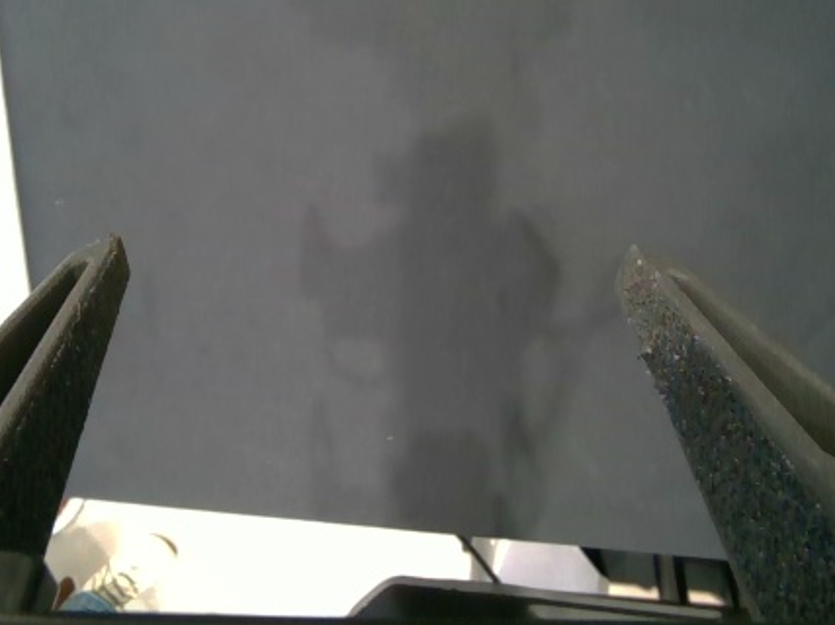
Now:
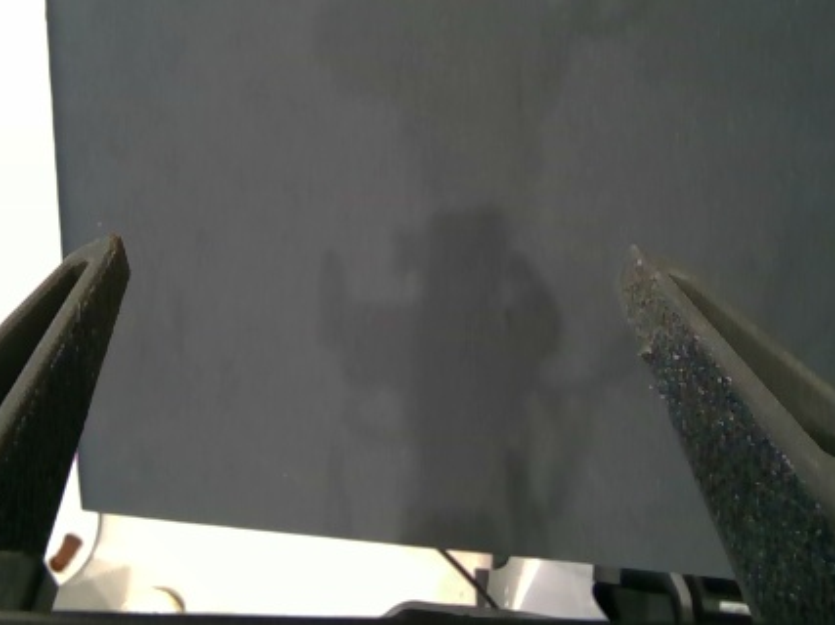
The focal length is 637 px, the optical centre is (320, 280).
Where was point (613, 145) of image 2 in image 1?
[617, 115]
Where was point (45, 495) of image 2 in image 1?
on the gripper
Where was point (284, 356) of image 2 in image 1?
[263, 340]
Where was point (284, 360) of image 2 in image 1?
[263, 344]
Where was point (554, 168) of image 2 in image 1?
[552, 141]
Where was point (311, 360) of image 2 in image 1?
[292, 344]
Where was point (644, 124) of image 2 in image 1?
[652, 91]
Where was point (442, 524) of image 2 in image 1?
[428, 502]
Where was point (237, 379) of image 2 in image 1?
[215, 364]
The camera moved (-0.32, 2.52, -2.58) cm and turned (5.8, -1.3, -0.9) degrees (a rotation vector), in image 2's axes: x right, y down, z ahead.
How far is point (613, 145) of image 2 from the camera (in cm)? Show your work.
Same point in image 1: (617, 115)
Lens distortion: small
Corrected for the turn = (617, 115) rotated by (-5.8, 1.3, 0.9) degrees = (631, 186)
Parallax in y = 186 - 145 = 41 px
Pixels from centre = 186 - 280 = -94 px
Depth = (focal length · move down - pixels from centre · move ahead) / parallax = (637 · 2.52 - (-94) · (-2.58)) / 41 = (1605.24 - 242.52) / 41 = 1362.72 / 41 = 33.2 cm
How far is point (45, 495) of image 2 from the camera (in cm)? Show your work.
Same point in image 1: it moves with the camera, so can't triangulate
Estimated depth ≈ 8.7 cm
